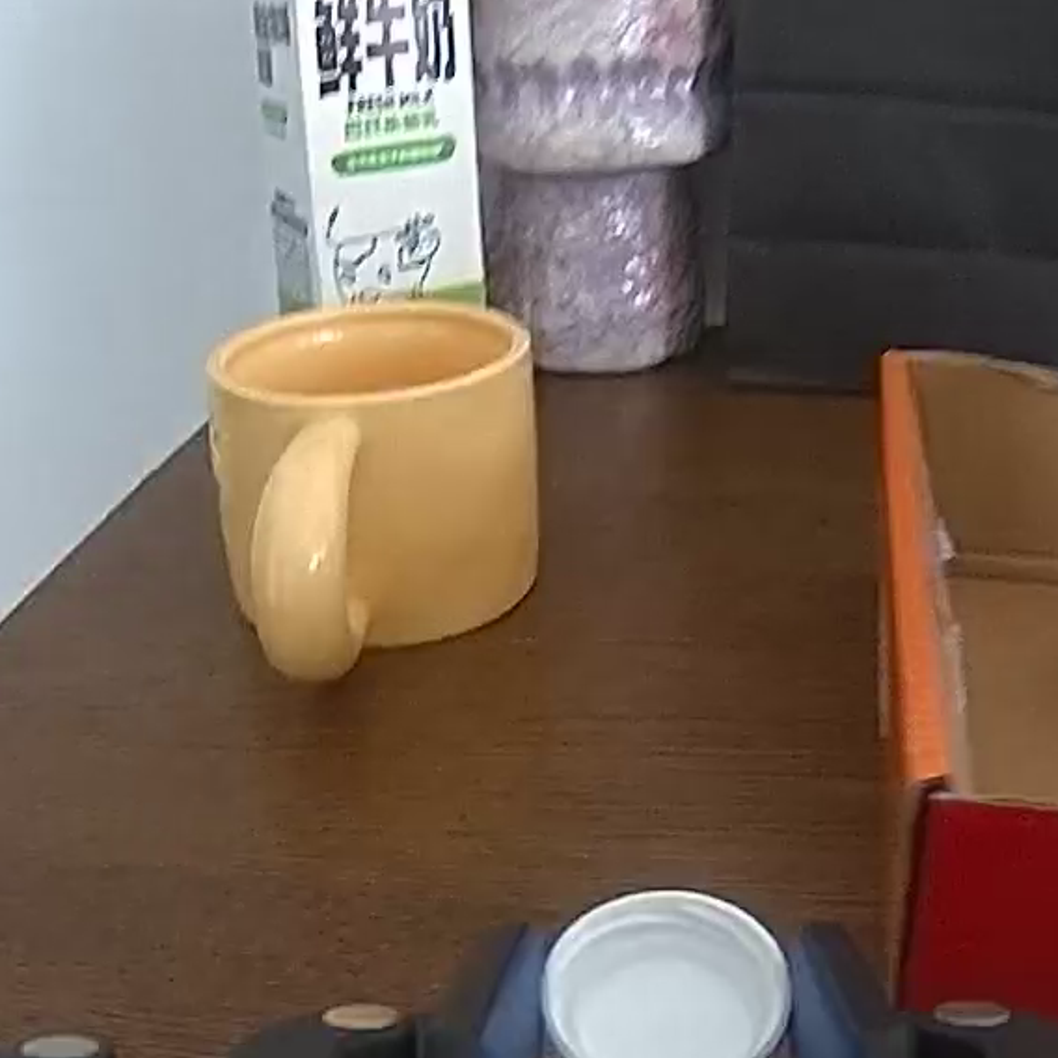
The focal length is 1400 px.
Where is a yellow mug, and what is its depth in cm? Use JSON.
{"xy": [375, 436], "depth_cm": 35.9}
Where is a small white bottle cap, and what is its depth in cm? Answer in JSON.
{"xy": [664, 990], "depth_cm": 13.6}
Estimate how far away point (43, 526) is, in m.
0.808
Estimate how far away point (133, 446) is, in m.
0.776
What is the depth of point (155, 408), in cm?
76.4
